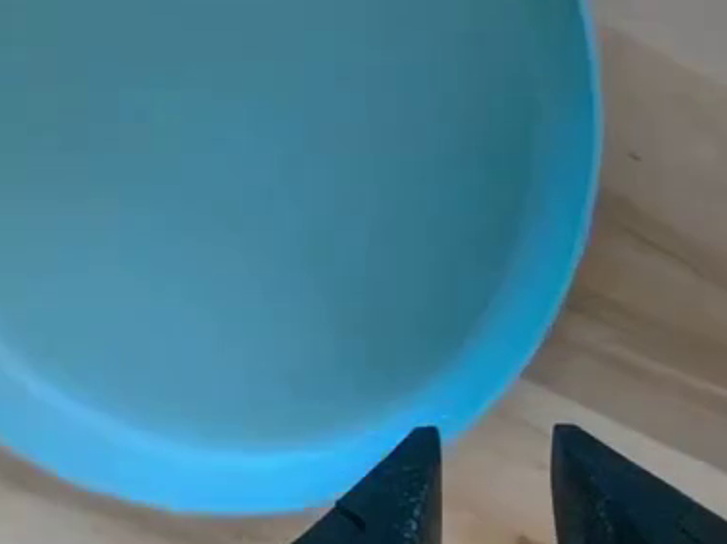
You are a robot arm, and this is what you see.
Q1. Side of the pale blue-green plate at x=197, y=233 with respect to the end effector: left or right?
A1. Left.

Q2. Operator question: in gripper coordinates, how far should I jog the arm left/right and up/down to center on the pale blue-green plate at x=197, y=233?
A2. Left 75 mm, up 26 mm.

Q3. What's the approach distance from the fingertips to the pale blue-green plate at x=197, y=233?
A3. Approximately 71 mm.

